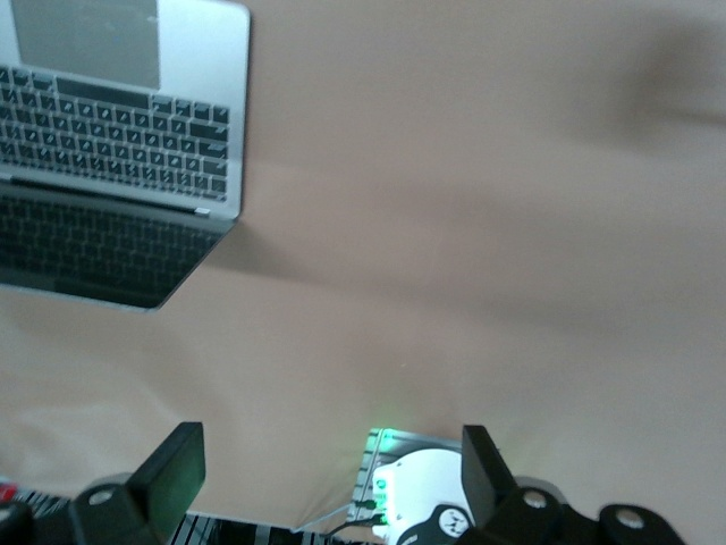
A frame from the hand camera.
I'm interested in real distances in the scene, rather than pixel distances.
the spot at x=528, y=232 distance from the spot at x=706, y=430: 430 millimeters
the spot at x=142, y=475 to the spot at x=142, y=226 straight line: 423 millimeters
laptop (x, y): x=114, y=126
